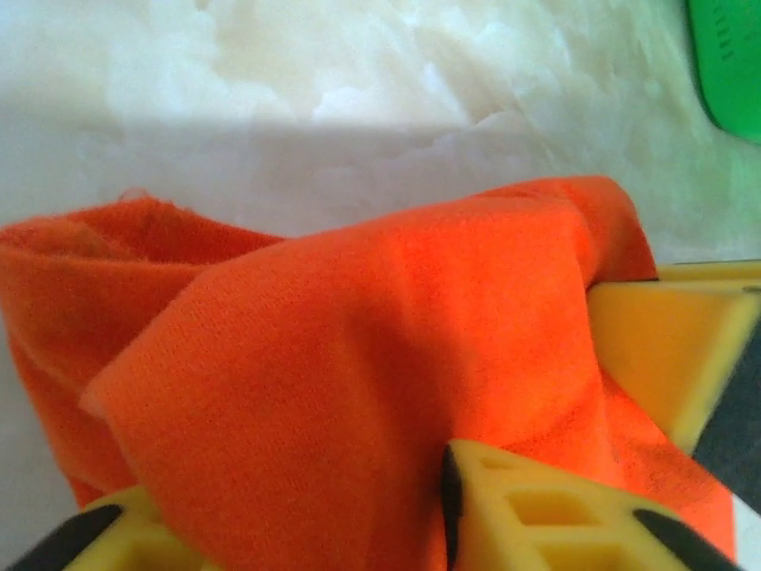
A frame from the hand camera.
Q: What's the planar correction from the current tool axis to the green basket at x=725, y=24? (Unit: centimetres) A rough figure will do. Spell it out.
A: Twenty centimetres right, nine centimetres up.
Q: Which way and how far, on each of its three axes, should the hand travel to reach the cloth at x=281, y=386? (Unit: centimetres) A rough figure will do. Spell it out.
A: One centimetre left, three centimetres up, one centimetre back.
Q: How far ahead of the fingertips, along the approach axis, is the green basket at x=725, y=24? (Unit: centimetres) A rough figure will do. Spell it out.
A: Twenty-three centimetres.
